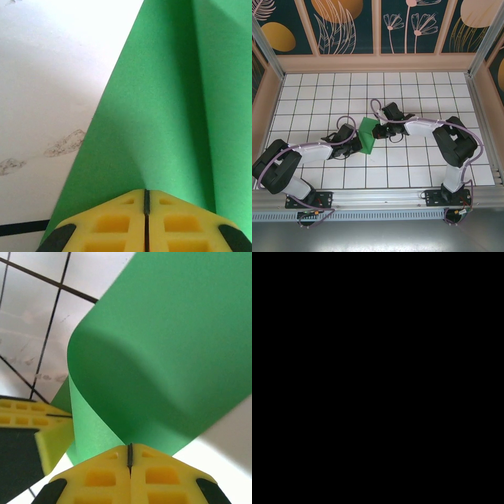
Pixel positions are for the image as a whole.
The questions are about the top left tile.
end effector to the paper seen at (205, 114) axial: 28 millimetres
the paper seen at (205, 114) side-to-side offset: right by 28 millimetres
